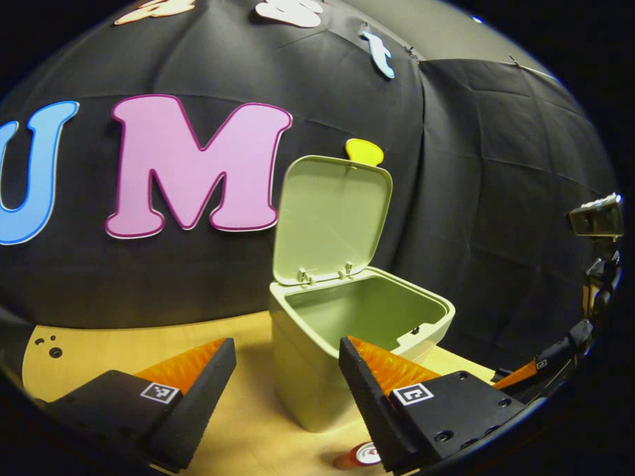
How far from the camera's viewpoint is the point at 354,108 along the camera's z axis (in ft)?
1.719

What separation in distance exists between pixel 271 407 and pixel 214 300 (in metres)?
0.317

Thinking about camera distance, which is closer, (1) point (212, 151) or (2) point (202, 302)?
(1) point (212, 151)

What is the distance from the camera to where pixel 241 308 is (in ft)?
1.766

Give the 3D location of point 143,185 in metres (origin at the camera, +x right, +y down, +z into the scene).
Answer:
(-0.297, -0.108, 0.292)

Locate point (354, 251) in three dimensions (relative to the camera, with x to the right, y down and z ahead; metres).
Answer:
(0.061, 0.025, 0.357)

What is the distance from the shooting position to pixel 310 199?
284 millimetres

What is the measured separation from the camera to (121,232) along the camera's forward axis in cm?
28.9

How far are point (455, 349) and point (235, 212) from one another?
976 millimetres

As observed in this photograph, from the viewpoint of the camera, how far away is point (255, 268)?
0.513 meters

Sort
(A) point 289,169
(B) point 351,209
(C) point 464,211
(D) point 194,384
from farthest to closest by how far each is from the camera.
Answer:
(C) point 464,211 → (B) point 351,209 → (A) point 289,169 → (D) point 194,384

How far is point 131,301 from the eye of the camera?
0.343m

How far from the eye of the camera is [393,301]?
1.109ft

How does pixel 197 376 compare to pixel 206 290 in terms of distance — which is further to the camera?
pixel 206 290

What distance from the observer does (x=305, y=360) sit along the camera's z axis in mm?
204

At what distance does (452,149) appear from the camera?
70.1cm

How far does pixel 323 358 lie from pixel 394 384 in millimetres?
105

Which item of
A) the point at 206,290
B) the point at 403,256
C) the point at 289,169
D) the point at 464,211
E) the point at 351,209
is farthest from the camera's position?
the point at 403,256

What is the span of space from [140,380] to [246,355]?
449 mm

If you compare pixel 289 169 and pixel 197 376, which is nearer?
pixel 197 376

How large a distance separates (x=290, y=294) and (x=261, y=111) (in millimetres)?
400

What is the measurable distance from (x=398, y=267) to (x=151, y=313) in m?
0.881

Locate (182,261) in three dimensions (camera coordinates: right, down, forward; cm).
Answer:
(-27.3, 5.4, 39.3)
